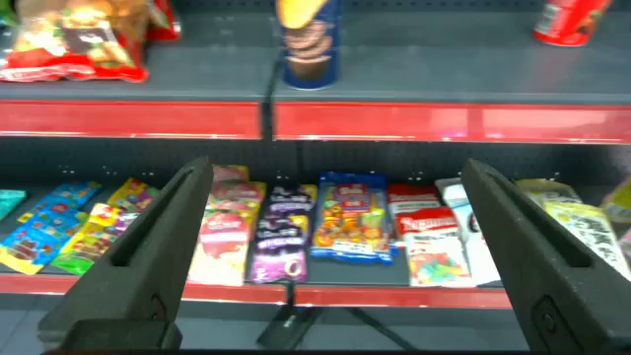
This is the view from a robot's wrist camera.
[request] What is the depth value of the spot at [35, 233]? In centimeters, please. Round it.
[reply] 71 centimeters
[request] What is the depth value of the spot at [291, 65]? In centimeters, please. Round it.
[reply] 35 centimeters
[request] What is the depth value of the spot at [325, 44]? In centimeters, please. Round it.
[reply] 33 centimeters
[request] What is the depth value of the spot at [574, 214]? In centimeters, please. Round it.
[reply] 73 centimeters
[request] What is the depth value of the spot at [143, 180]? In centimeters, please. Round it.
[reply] 85 centimeters
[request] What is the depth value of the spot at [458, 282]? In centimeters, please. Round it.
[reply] 64 centimeters
